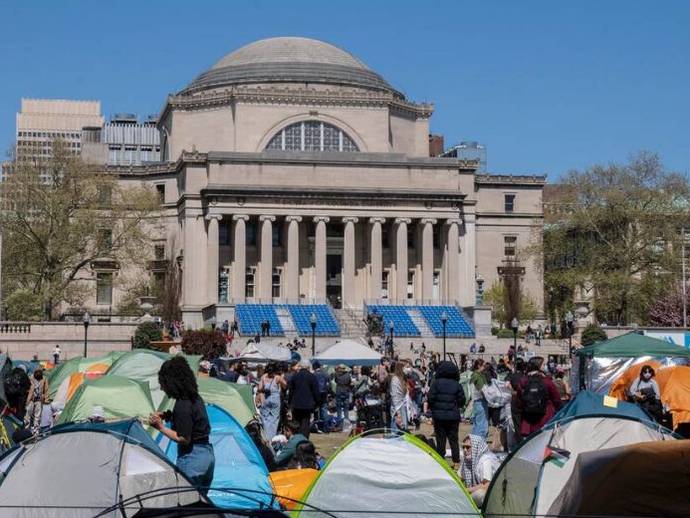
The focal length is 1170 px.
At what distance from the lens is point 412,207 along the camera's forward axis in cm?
7891

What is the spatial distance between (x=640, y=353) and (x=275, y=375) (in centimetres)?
949

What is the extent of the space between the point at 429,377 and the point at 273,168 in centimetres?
4156

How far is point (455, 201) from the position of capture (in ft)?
260

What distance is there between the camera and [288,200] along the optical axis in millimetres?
77488

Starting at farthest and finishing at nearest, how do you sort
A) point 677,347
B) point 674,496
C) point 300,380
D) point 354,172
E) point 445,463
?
point 354,172
point 677,347
point 300,380
point 445,463
point 674,496

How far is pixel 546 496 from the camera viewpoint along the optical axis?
1197 centimetres

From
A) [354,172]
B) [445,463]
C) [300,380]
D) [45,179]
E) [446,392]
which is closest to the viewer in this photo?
[445,463]

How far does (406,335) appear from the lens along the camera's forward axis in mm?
68201

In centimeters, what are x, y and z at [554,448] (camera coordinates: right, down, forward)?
(219, 199, 1227)

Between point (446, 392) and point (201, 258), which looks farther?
point (201, 258)

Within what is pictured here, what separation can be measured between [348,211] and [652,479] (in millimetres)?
69421

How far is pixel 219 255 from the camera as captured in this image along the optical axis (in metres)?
79.5

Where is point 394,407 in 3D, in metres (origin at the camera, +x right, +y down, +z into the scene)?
(0.98, 2.94, 23.08)

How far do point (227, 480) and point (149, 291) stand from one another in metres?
65.2

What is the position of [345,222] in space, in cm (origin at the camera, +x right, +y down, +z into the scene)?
(0, -243, 7820)

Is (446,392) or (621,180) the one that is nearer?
(446,392)

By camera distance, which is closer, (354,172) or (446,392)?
(446,392)

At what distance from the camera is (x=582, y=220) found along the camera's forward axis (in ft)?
229

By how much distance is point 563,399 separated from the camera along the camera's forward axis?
78.6ft

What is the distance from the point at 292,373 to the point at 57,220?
40.3 meters

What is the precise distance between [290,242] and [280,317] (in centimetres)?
865

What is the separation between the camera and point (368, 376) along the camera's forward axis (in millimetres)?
32059
